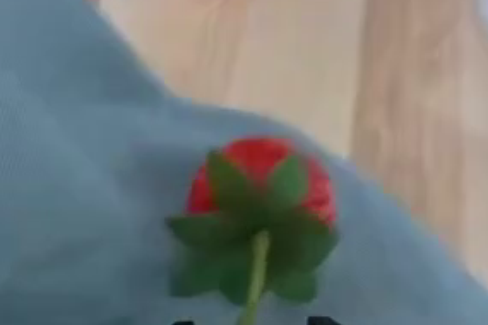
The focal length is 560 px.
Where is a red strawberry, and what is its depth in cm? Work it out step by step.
Location: (262, 207)
Edges: (210, 293), (311, 159)
Size in pixels = sqrt((311 - 210)^2 + (293 - 159)^2) = 168 px
Physical size ≈ 3.7 cm
Depth = focal length * physical size / size in pixels = 560 * 3.7 / 168 = 12.3 cm
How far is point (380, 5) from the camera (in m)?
0.221
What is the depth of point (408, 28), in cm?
22.2
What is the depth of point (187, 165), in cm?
13.7
